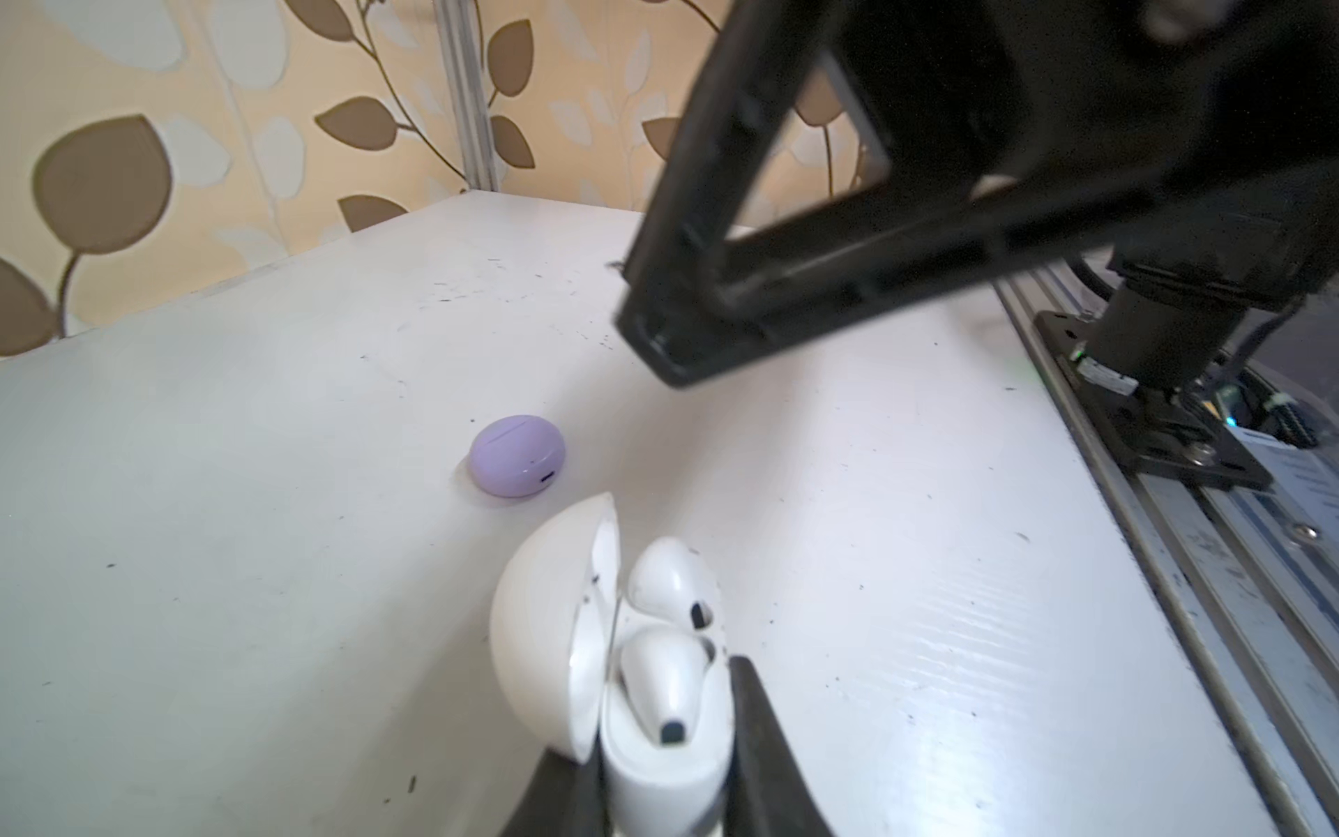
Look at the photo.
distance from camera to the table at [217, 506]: 23.3 cm.
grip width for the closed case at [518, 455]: 5.0 cm.
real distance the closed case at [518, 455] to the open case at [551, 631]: 18.3 cm.
